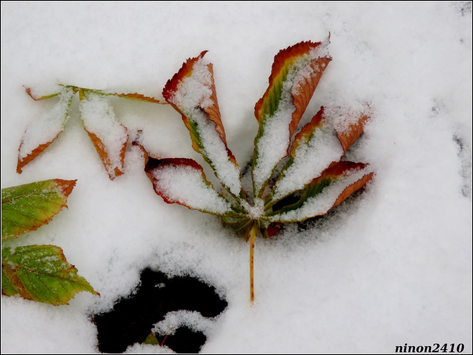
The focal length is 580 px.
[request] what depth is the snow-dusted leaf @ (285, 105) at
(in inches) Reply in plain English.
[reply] Estimated at 17.6 inches.
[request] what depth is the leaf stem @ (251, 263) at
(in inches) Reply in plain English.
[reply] Estimated at 17.7 inches.
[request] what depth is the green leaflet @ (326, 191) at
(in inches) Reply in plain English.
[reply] Estimated at 17.3 inches.
